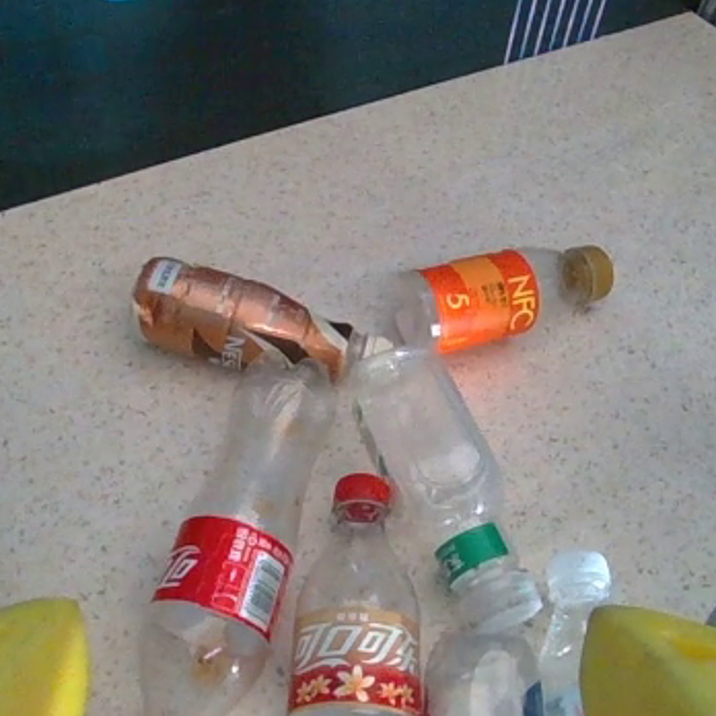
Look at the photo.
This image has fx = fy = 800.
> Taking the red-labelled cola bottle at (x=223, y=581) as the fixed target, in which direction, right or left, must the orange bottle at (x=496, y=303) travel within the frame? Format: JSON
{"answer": "left"}
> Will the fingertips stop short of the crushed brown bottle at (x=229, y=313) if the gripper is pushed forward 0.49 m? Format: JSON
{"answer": false}
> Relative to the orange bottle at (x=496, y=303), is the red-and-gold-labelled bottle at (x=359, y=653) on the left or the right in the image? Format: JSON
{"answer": "left"}
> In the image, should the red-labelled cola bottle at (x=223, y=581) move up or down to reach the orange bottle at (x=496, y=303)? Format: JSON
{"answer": "up"}
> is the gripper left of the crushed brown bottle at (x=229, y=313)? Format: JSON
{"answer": false}
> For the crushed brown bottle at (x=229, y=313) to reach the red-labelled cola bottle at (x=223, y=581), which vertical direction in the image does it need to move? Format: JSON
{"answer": "down"}
